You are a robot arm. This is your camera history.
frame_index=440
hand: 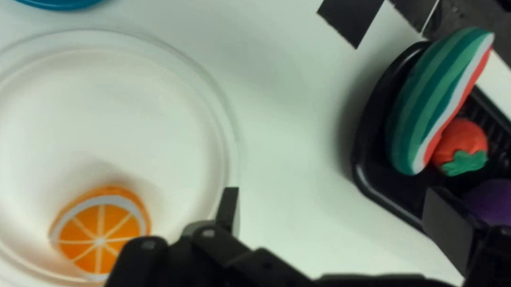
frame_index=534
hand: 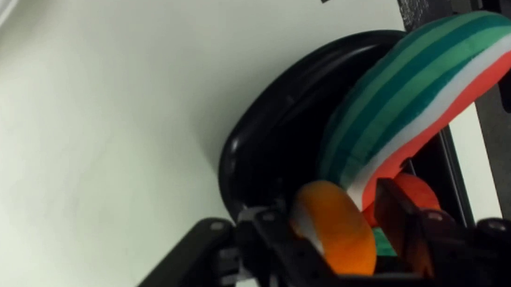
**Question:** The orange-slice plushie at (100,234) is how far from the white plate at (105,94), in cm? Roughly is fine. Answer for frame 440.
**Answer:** Approx. 9 centimetres.

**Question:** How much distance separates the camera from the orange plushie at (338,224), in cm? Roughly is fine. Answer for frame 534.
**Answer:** Approx. 15 centimetres.

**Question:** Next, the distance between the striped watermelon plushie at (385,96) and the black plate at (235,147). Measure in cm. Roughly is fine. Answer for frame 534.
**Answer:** Approx. 7 centimetres.

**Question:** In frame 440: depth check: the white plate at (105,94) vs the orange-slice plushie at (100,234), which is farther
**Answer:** The white plate.

